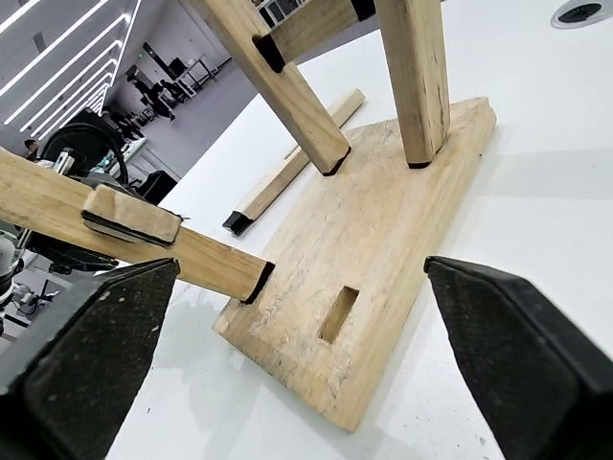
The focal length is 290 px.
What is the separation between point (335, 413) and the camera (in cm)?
13.6

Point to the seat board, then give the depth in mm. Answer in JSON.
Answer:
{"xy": [383, 219], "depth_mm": 188}

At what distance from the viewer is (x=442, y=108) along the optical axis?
0.186 meters

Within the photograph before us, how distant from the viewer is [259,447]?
17.5cm

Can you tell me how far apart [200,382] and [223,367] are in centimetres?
2.7

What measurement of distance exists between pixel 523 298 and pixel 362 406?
4.32 inches

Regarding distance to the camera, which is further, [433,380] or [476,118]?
[476,118]

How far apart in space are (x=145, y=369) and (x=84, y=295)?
0.029 metres

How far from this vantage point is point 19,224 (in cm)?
15.3

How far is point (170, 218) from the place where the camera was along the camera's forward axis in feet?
0.596

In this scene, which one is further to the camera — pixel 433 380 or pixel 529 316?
pixel 433 380

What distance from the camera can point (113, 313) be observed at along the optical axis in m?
0.067

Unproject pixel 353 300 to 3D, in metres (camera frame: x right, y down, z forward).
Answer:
(0.030, 0.032, 0.174)

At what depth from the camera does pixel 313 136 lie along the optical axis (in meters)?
0.249

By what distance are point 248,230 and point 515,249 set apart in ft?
0.872

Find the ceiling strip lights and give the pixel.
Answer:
(82, 53)

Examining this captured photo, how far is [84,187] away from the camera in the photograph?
0.166m

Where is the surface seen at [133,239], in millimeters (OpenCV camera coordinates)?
(-102, -5, 175)

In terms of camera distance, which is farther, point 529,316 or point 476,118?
point 476,118
